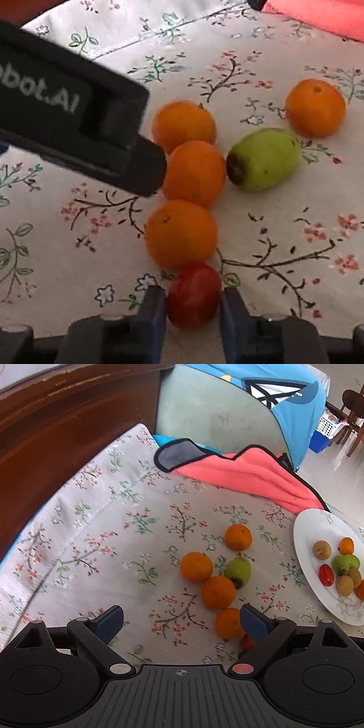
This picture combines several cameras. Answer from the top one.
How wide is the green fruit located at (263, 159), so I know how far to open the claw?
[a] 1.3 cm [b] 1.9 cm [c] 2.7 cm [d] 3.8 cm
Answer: [d]
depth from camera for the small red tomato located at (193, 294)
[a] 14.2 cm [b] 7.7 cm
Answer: [a]
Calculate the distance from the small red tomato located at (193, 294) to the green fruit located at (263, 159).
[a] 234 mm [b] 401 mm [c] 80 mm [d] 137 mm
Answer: [c]
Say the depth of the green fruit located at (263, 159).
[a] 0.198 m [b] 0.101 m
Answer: [a]
